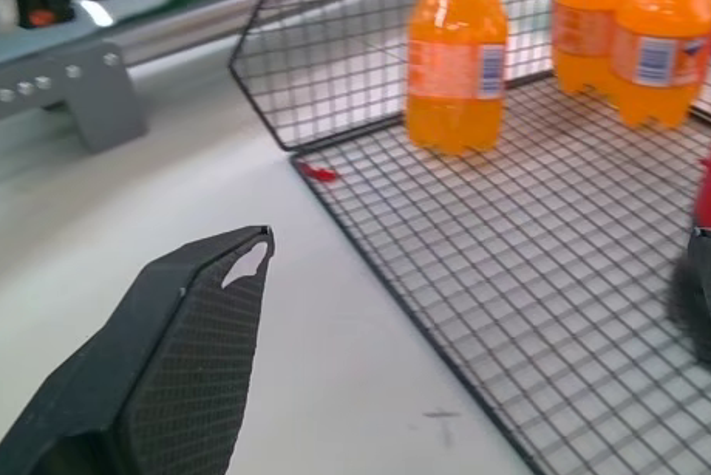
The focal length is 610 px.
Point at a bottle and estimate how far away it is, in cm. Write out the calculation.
Location: (456, 31)
Edges: (415, 8), (505, 12)
Size in the image = √((505 − 415)² + (12 − 8)²) = 90 px
True size ≈ 5.1 cm
Distance from the camera = focal length × true size / size in the image = 610 × 5.1 / 90 = 34.6 cm
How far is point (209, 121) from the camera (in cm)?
44.2
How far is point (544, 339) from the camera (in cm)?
27.3
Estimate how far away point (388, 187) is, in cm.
36.8
